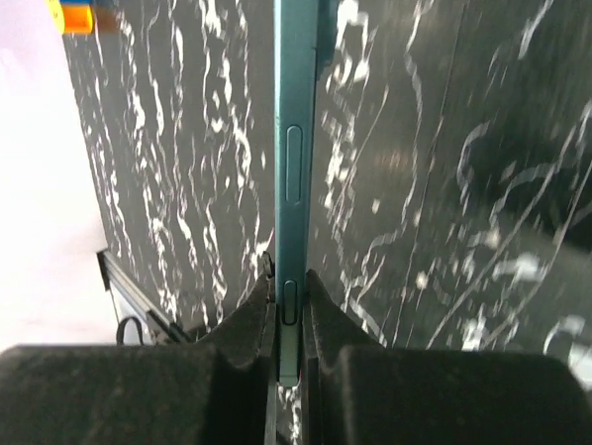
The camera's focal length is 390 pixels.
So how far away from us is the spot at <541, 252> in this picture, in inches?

6.5 in

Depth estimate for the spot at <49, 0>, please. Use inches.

17.4 in

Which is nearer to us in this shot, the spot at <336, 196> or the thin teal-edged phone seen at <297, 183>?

The thin teal-edged phone seen at <297, 183>

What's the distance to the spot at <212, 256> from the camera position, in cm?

40.0 cm

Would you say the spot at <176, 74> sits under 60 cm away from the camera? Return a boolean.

True

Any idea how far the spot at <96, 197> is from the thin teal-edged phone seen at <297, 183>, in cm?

72.6 cm

